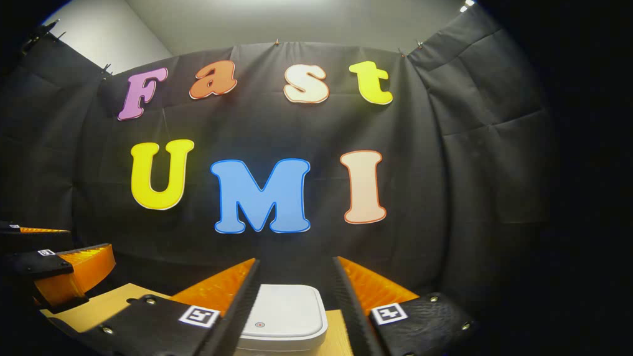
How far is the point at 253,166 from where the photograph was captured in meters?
0.666

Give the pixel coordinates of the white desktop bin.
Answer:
(282,315)

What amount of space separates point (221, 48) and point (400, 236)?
49.05 inches

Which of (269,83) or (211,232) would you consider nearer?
(211,232)

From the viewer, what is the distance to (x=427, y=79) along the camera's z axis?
784mm

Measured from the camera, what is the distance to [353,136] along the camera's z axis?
2.429 feet

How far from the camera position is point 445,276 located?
645mm

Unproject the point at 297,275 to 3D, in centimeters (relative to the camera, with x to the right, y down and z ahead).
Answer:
(-6.1, 40.5, 64.7)

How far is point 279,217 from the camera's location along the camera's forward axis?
2.159ft

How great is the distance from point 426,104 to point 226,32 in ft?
3.760

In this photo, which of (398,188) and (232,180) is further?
(398,188)

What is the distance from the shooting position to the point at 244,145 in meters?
0.667

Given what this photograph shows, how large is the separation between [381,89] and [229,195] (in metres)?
0.806

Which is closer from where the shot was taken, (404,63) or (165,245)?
(165,245)

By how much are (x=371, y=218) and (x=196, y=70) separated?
1017 mm

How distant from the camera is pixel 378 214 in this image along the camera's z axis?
0.717 metres

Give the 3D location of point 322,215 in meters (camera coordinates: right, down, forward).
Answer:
(0.023, 0.147, 0.688)

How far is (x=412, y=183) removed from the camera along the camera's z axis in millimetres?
748
